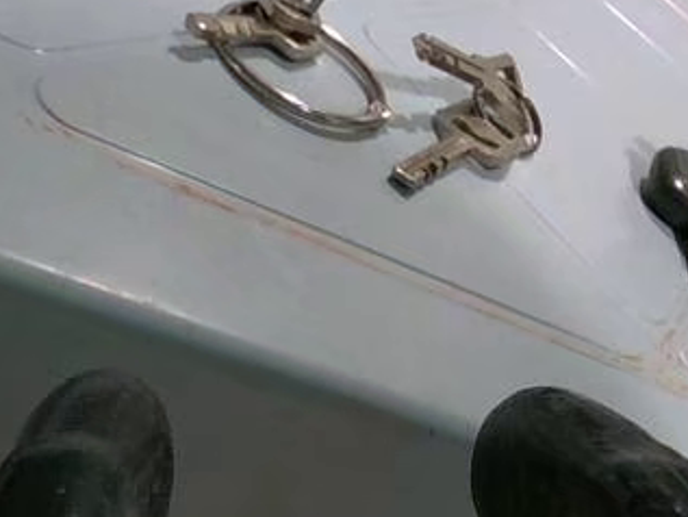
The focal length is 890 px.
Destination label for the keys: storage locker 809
Depth estimate for the spot at [348, 7], please.
Estimated at 23.7 centimeters.

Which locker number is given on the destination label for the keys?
Locker 809.

Check whether the distance from the camera to the spot at [552, 279] is below 40 centimeters. Reply YES or NO.
YES

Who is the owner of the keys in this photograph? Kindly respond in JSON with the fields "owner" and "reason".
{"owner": null, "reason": "The owner cannot be determined from the photograph."}

Can you measure the spot at [552, 279] to the silver keys seen at [300, 42]?
approx 7.5 centimeters

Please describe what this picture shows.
The picture shows metal keys, some of them on a ring, lying on a pale, scuffed surface with a raised or grooved line, with two dark rounded gripper fingertips at the bottom edge and part of a dark object at the right.

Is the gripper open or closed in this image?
The gripper is open.

Is the distance from the camera to the silver keys seen at [300, 42] greater than the distance to the spot at [639, 116]? Reply YES or NO.
NO

